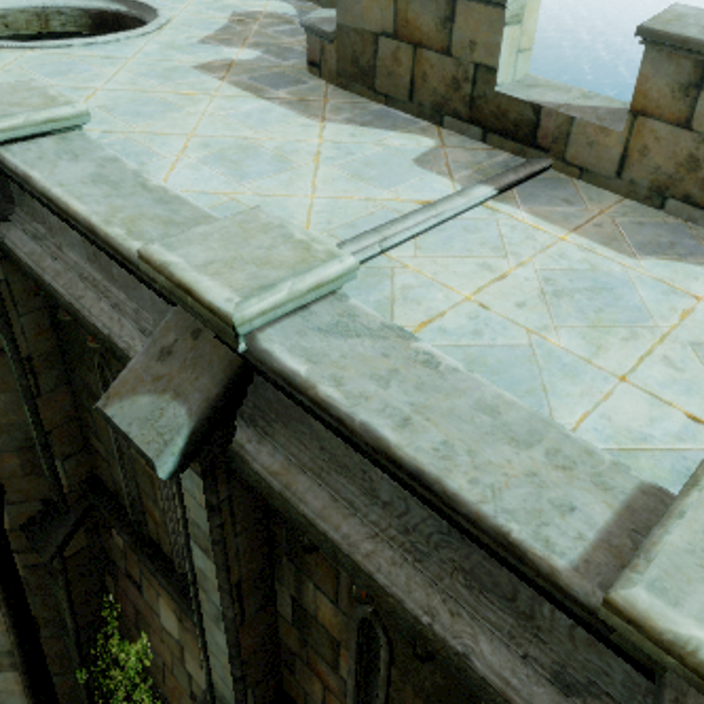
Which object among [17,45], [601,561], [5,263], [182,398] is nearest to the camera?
[601,561]

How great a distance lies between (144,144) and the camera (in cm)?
633

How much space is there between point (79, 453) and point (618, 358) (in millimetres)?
6813

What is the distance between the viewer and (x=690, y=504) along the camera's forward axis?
269 cm

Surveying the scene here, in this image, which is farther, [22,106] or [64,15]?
[64,15]

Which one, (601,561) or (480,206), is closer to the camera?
(601,561)

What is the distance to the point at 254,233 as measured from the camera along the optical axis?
4.31 metres

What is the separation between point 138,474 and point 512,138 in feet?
17.1

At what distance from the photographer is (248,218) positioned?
4.46 meters

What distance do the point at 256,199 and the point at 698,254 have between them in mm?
3565

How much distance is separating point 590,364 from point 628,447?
0.66 metres

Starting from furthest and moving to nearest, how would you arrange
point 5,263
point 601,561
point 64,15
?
point 64,15 → point 5,263 → point 601,561

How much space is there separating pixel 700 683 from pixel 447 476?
1230 millimetres

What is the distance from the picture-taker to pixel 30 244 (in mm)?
6281

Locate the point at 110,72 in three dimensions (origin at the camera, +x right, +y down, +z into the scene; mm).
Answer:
(-2793, -3310, 7960)

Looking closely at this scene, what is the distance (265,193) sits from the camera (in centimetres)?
562

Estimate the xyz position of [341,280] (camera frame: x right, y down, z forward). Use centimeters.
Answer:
(-5, -46, 413)

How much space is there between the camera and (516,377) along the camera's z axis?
3.87 meters

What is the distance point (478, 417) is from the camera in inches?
134

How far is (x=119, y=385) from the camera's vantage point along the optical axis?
449 centimetres

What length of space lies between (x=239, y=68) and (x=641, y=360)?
6.46m

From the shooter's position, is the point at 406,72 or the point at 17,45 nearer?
the point at 406,72

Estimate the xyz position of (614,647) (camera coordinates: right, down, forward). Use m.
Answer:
(1.07, 1.18, 2.78)
